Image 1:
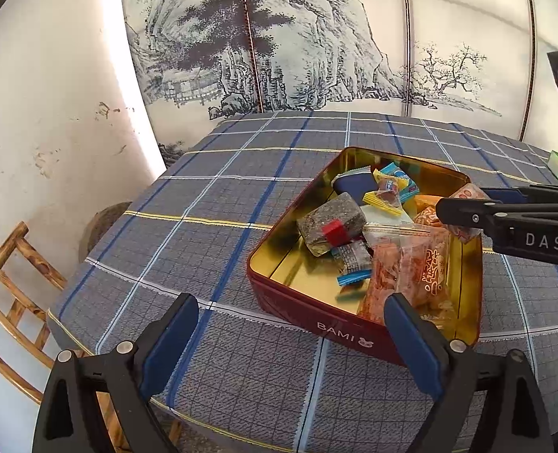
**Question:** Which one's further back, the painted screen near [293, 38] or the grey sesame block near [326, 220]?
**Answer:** the painted screen

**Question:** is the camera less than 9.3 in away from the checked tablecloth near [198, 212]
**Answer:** no

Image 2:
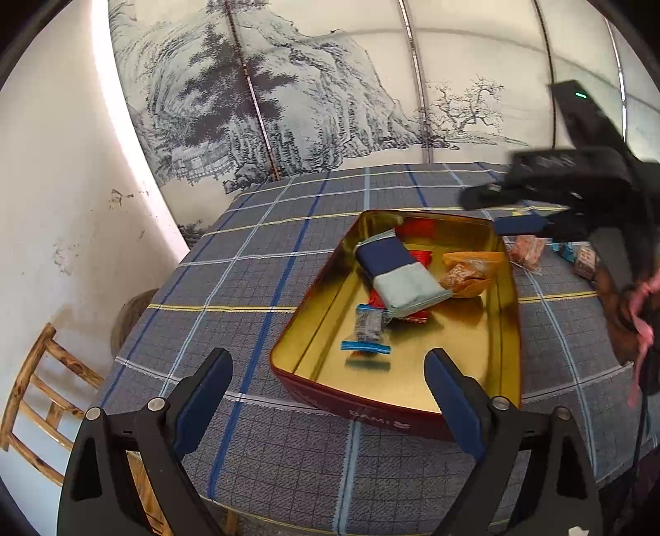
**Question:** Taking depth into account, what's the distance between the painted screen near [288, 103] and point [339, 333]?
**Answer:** 27.2 in

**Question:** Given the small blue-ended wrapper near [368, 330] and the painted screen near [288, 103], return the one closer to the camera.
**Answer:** the small blue-ended wrapper

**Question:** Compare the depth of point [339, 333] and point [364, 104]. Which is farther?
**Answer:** point [364, 104]

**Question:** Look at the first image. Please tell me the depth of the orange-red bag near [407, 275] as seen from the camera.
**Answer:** 6.3 in

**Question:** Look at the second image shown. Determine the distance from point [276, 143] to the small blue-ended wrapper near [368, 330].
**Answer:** 27.7 in

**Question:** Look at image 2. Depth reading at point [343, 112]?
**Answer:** 24.6 in

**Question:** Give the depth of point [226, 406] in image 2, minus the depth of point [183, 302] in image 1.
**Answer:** 4.0 in

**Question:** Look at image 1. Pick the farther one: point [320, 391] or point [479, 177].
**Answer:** point [479, 177]

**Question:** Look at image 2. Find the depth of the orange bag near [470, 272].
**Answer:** 8.4 in

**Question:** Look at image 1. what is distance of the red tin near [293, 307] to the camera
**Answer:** 6.4 in

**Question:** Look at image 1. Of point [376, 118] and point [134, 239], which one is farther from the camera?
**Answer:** point [376, 118]

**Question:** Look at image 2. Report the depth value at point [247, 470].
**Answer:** 5.8 in

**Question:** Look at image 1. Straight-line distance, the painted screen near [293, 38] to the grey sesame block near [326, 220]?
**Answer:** 26.4 in

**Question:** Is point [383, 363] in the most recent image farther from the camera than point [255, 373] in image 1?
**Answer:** yes

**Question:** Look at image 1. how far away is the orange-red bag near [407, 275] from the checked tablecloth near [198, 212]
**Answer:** 10.5 in

